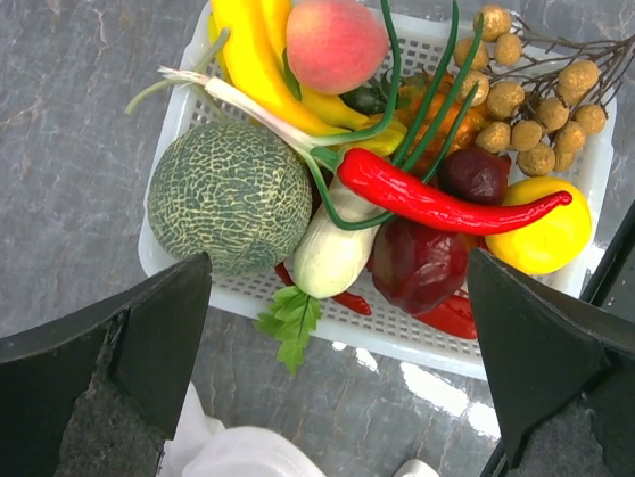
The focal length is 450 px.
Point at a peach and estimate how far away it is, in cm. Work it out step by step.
Pixel: (336, 40)
Edge pixels: (289, 16), (374, 72)
Size in the image = √((374 - 289)² + (72 - 16)²) = 102 px
Actual size ≈ 7.3 cm
Distance from the camera = focal length × actual size / size in the image = 450 × 7.3 / 102 = 32.2 cm
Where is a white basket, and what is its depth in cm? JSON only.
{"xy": [426, 343], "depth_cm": 36.1}
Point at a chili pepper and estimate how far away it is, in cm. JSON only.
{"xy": [450, 200], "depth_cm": 29.4}
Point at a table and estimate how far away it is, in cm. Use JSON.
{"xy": [63, 100], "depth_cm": 48.6}
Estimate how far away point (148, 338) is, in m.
0.102
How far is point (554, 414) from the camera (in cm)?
8.7
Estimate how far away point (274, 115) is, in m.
0.336
